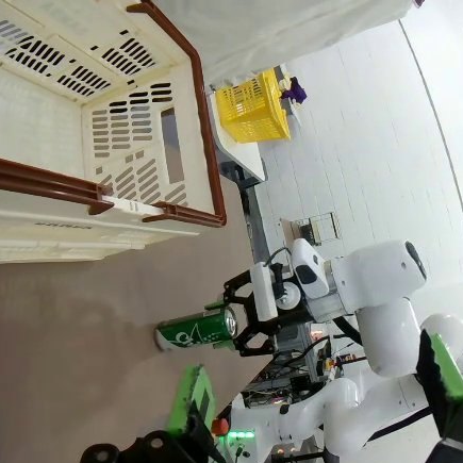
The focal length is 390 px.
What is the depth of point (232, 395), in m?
0.859
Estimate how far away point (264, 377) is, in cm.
295.9
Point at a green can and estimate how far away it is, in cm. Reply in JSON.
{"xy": [209, 327], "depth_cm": 58.6}
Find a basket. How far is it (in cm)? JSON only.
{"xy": [251, 112], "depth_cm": 117.5}
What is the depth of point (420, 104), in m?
3.735
